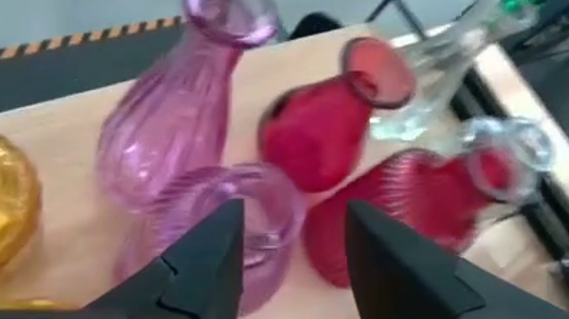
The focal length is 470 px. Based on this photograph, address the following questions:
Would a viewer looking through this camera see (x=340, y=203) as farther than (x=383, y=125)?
No

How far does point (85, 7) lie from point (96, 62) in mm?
228

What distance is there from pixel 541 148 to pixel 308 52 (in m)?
0.18

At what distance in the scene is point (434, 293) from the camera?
0.218 feet

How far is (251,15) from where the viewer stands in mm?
158

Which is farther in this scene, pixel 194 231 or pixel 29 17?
pixel 29 17

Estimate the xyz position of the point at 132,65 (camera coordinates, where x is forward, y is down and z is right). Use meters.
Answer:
(1.417, -0.297, -0.477)

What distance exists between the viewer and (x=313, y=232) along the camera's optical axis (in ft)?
0.92

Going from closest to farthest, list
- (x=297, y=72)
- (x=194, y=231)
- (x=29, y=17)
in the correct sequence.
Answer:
1. (x=194, y=231)
2. (x=297, y=72)
3. (x=29, y=17)

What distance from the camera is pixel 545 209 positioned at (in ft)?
2.00

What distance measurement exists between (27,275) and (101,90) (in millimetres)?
115

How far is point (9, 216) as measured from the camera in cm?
15.6

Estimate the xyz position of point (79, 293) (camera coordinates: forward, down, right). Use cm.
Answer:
(22.7, 6.7, -10.2)

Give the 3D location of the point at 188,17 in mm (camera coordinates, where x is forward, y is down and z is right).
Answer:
(149, -47, -32)

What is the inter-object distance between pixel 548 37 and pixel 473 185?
2.50m

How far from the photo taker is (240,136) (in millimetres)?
307

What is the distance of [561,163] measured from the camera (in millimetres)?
676

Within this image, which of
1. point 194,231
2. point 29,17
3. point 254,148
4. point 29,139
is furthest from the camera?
point 29,17

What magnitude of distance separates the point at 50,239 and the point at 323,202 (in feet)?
0.50

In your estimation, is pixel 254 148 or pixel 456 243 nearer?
pixel 456 243

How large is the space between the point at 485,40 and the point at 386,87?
0.10 meters

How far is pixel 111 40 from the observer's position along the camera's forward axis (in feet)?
4.67

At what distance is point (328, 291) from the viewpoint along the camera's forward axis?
0.949 feet
